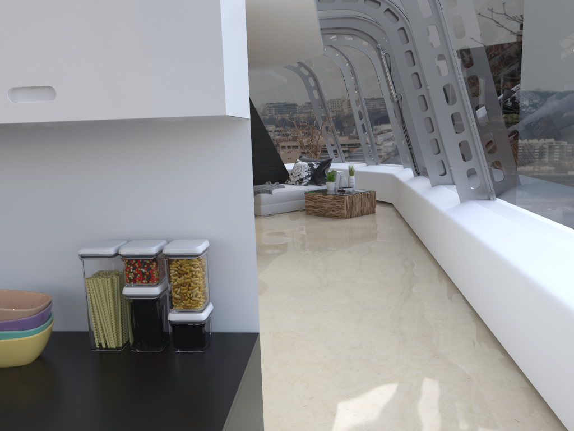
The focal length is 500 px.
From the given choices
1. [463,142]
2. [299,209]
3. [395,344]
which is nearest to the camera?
[395,344]

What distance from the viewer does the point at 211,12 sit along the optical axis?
111 centimetres

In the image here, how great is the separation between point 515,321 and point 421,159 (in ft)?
17.5

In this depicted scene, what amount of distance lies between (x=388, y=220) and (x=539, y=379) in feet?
18.4

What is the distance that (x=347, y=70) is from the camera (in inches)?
416

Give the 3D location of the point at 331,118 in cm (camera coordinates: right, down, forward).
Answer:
(105, -233, 1192)

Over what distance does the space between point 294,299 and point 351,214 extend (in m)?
4.27

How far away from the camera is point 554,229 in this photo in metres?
3.55

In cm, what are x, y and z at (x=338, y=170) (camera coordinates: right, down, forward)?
(120, -104, 1148)

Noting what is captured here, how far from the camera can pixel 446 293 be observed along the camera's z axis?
4.50 m

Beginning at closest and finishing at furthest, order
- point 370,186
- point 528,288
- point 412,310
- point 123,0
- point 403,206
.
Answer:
point 123,0
point 528,288
point 412,310
point 403,206
point 370,186

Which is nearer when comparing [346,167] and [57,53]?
[57,53]

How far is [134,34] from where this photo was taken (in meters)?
1.13

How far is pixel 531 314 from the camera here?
9.03 feet

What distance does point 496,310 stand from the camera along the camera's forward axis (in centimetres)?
336

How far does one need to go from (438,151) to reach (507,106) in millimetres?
2812

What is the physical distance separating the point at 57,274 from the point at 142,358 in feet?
1.47

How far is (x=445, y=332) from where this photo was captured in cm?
364

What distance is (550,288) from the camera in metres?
2.57

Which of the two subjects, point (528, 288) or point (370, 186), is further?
point (370, 186)

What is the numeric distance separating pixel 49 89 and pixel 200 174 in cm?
48

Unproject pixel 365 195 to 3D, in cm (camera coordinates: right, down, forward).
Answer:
(138, -36, 875)

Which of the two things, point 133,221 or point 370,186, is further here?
point 370,186
